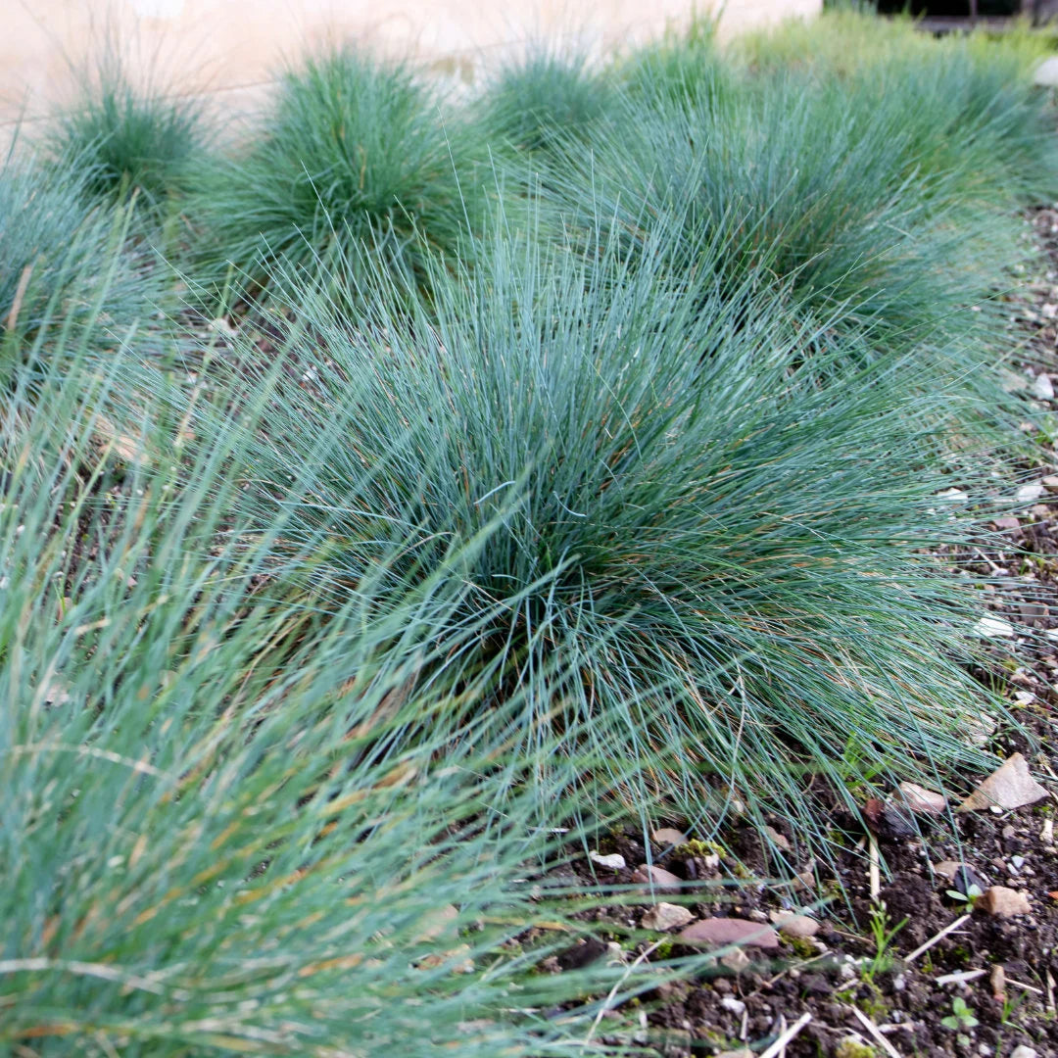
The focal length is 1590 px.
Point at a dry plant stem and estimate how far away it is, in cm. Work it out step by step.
Position in the image: (617, 987)
Opposite edges: (584, 1044), (655, 940)
Size in the image = √((655 - 584)² + (1044 - 940)²) = 126 px
Physical size ≈ 5.5 cm
Distance = focal length · physical size / size in the image = 1590 · 5.5 / 126 = 69.4 cm
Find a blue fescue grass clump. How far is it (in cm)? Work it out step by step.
Position in the image: (642, 519)
Opposite edges: (287, 351), (980, 699)
Size in the image = √((980 - 287)² + (699 - 351)²) = 775 px
Physical size ≈ 39.5 cm
Distance = focal length · physical size / size in the image = 1590 · 39.5 / 775 = 81.0 cm
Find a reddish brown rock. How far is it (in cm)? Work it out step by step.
Position in the image: (728, 934)
Opposite edges: (677, 934), (778, 936)
Size in the image = √((778 - 677)² + (936 - 934)²) = 101 px
Physical size ≈ 4.6 cm
Distance = focal length · physical size / size in the image = 1590 · 4.6 / 101 = 72.4 cm
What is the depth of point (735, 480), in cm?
82.1
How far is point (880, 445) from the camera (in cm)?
85.7
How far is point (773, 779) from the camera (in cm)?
80.8
